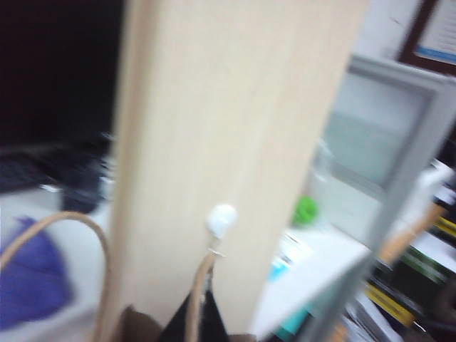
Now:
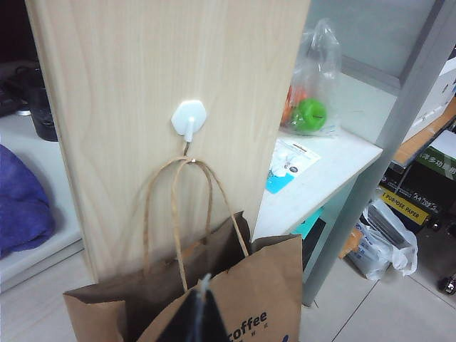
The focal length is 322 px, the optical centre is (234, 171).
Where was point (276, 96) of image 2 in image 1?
[287, 204]
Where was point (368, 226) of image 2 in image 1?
[355, 325]
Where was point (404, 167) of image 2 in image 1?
[387, 265]
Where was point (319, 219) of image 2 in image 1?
[309, 313]
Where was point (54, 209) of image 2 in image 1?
[68, 282]
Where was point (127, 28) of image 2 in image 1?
[194, 157]
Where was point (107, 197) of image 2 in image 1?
[144, 281]
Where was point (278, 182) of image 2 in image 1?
[273, 272]
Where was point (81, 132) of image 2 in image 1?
[143, 227]
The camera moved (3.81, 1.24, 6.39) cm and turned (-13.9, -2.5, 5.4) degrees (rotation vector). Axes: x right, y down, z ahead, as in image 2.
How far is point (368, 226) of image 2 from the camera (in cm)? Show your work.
Same point in image 1: (355, 325)
Lens distortion: small
With the camera's turn undone = (355, 325) rotated by (13.9, 2.5, -5.4) degrees = (371, 228)
Parallax in x = 371 - 368 = 3 px, too small to triangulate
Depth by eye ≈ 144.9 cm
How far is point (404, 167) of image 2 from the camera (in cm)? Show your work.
Same point in image 1: (387, 265)
Lens distortion: small
With the camera's turn undone = (387, 265) rotated by (13.9, 2.5, -5.4) degrees = (403, 171)
Parallax in y = 171 - 167 = 4 px, too small to triangulate
Depth by eye ≈ 84.7 cm
